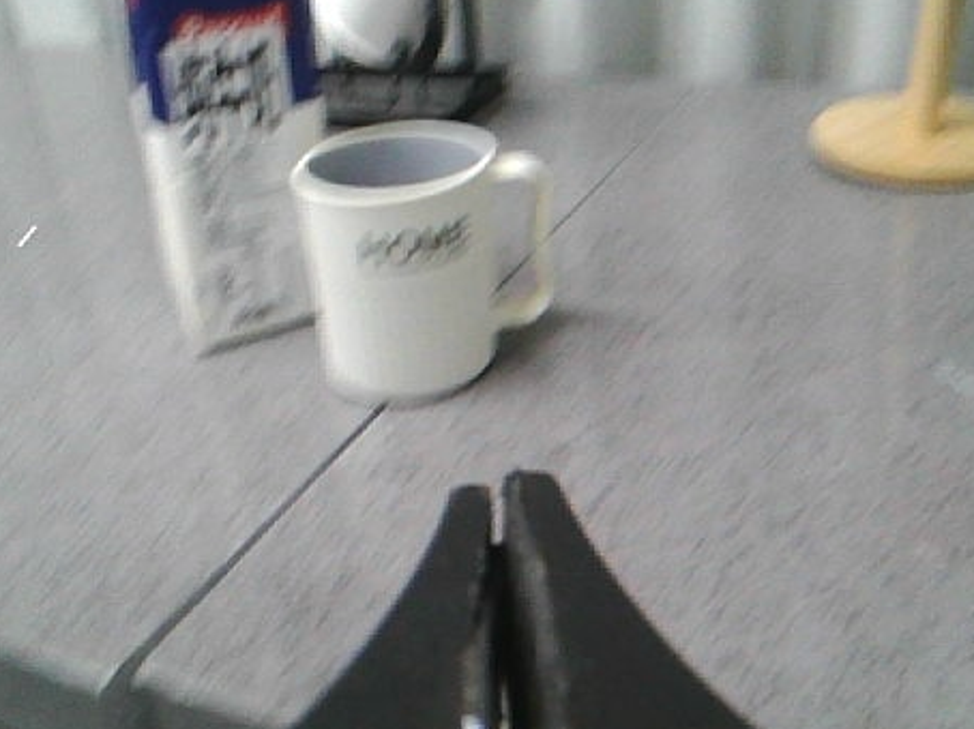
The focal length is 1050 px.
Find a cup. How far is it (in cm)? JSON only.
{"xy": [395, 200], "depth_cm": 40.6}
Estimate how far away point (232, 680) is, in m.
0.325
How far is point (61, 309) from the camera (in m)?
0.565
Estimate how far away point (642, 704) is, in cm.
7.2
